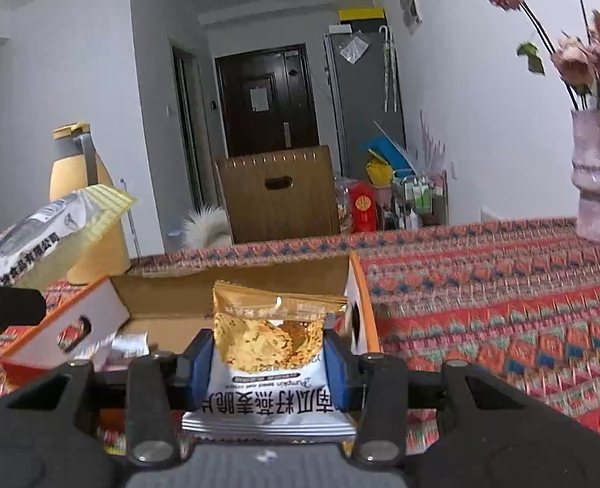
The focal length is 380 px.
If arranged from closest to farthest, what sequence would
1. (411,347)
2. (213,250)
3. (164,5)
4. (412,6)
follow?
1. (411,347)
2. (213,250)
3. (412,6)
4. (164,5)

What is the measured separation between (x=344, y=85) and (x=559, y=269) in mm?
2744

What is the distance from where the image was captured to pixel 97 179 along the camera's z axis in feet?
1.981

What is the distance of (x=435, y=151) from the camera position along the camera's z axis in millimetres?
2122

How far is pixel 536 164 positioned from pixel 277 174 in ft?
2.793

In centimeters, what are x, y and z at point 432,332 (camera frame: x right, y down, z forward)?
(13.9, 9.1, 37.8)

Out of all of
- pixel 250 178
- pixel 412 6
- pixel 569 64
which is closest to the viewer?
pixel 569 64

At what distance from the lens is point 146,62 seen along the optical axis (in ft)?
8.732

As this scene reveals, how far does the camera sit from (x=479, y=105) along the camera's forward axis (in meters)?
1.383

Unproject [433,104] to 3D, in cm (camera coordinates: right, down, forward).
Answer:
(78.2, -80.0, 203.4)

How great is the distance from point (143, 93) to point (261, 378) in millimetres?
3037

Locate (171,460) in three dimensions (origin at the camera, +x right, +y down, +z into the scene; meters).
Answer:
(-0.020, 0.035, 0.052)

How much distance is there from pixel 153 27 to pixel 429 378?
3533mm

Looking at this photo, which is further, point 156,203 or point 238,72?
point 238,72

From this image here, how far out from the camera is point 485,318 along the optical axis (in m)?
0.385

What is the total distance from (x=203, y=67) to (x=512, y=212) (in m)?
3.930

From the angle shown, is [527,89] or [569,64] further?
[527,89]

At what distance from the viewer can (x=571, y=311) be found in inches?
14.12

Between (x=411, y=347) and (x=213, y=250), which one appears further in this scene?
(x=213, y=250)

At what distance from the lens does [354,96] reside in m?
2.906

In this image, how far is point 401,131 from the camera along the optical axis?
2.967 meters

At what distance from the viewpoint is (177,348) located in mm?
404

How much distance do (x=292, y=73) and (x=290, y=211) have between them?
3832 millimetres
